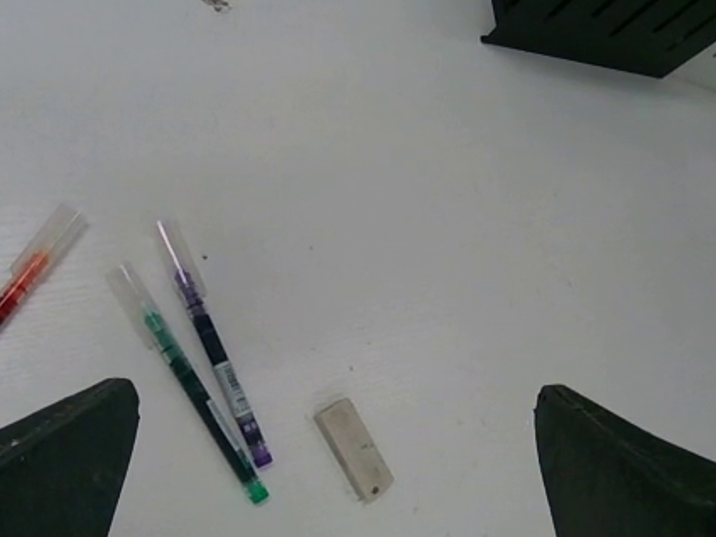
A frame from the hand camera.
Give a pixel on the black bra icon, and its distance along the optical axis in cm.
not found
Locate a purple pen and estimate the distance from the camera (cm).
<211, 343>, 34.3 cm
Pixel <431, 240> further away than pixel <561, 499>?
yep
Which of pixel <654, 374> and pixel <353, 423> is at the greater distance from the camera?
pixel <654, 374>
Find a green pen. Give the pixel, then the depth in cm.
<186, 382>, 33.2 cm
